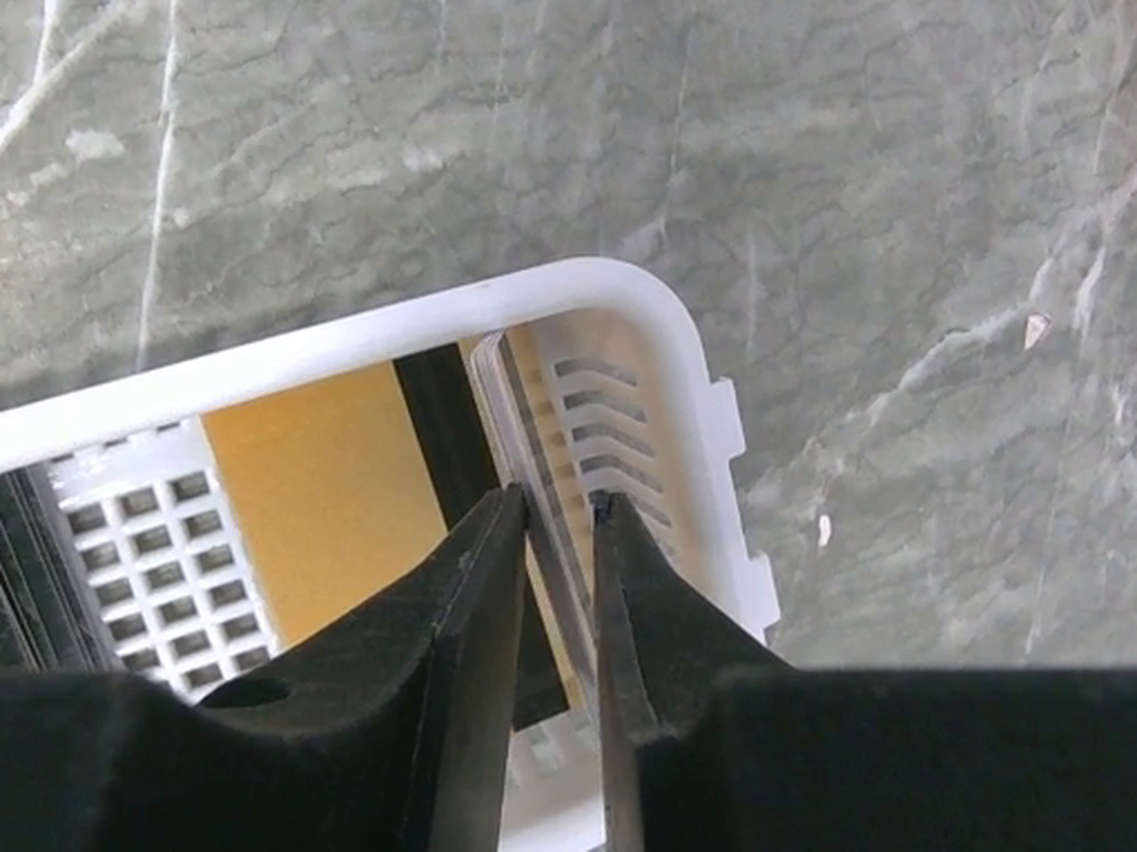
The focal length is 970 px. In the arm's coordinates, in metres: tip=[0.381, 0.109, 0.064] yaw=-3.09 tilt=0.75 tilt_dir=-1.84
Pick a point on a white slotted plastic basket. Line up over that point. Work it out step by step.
White slotted plastic basket: at (640, 436)
Where the gripper would land: (501, 448)
Error right in the picture ≈ 0.028 m
Error up in the picture ≈ 0.002 m
Picture right, in the arm's axes = (cos(yaw), sin(yaw)) = (cos(-3.09), sin(-3.09)) = (-0.999, -0.052)
Picture up, in the arm's axes = (-sin(yaw), cos(yaw)) = (0.052, -0.999)
Move = error right × picture right + error up × picture up = 0.028 × (-0.999, -0.052) + 0.002 × (0.052, -0.999) = (-0.028, -0.003) m
New position = tip + move = (0.381, 0.109) + (-0.028, -0.003) = (0.353, 0.106) m
Distance to move = √((-0.028)² + (-0.003)²) = 0.028 m
Already lined up (within 0.02 m)? 0.028 ≥ 0.02, so no
